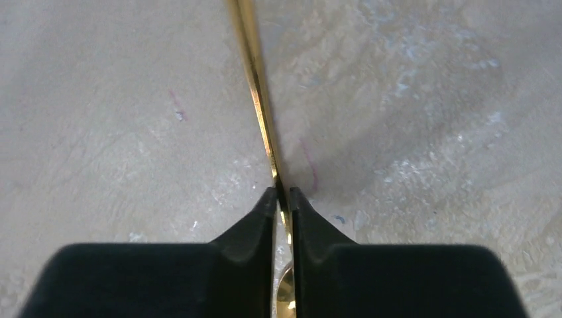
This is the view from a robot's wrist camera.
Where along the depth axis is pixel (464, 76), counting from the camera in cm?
Along the camera's viewing axis, pixel (464, 76) is 12.6 cm out.
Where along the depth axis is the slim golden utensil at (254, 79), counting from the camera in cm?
Along the camera's viewing axis, the slim golden utensil at (254, 79) is 13.7 cm out.
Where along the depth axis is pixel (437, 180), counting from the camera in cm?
Along the camera's viewing axis, pixel (437, 180) is 14.2 cm out.
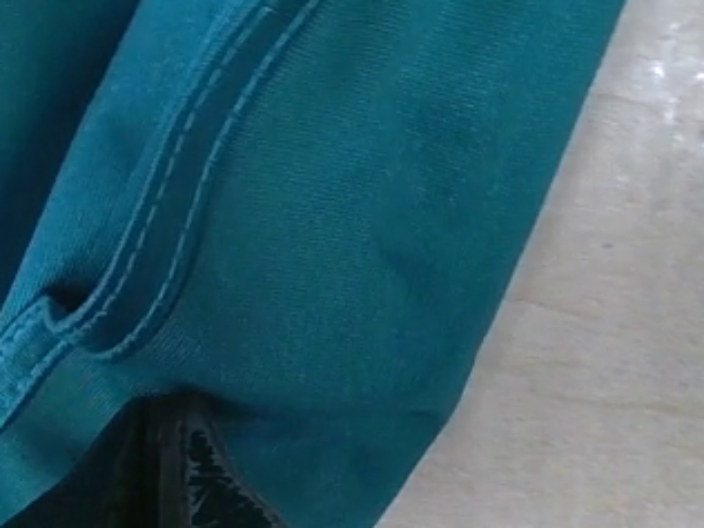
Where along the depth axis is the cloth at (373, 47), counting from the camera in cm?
Along the camera's viewing axis, the cloth at (373, 47) is 12.7 cm out.
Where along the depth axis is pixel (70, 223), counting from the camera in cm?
Along the camera's viewing axis, pixel (70, 223) is 13.8 cm out.
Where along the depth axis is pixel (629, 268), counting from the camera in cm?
Along the camera's viewing axis, pixel (629, 268) is 15.0 cm out.
